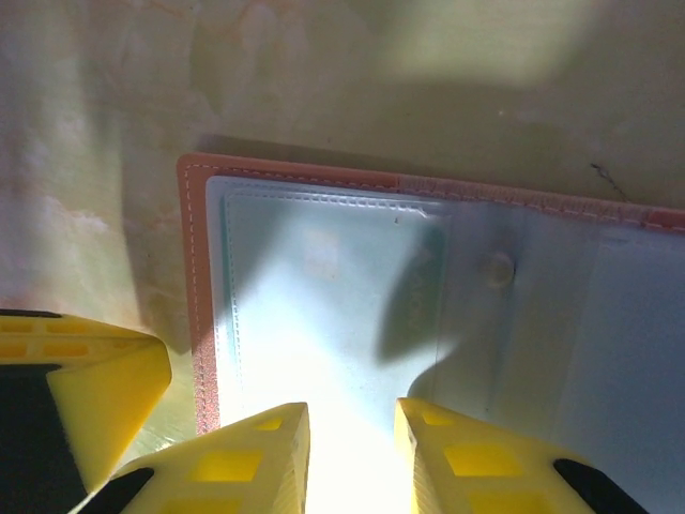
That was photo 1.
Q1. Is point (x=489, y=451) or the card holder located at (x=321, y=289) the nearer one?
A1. That's point (x=489, y=451).

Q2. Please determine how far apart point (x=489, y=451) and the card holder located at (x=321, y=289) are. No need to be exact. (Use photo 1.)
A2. About 2 inches, straight-line.

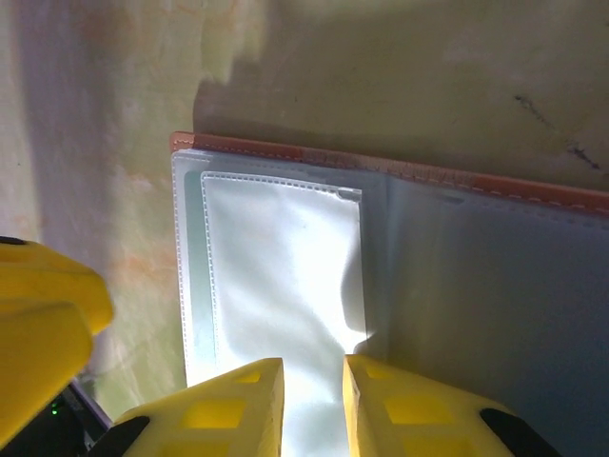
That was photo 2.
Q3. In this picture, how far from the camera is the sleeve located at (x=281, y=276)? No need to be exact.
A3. 4 inches or so.

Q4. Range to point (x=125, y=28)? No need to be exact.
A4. 6 inches, roughly.

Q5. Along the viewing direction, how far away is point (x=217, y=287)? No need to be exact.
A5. 5 inches.

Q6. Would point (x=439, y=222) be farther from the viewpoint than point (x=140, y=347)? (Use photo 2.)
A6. No

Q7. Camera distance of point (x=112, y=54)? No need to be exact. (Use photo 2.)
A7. That's 6 inches.

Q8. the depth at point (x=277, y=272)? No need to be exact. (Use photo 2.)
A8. Maybe 4 inches.

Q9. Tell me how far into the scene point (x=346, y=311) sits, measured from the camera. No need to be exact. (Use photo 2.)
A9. I'd estimate 4 inches.

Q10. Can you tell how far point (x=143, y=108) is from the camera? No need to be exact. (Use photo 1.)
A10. Around 5 inches.

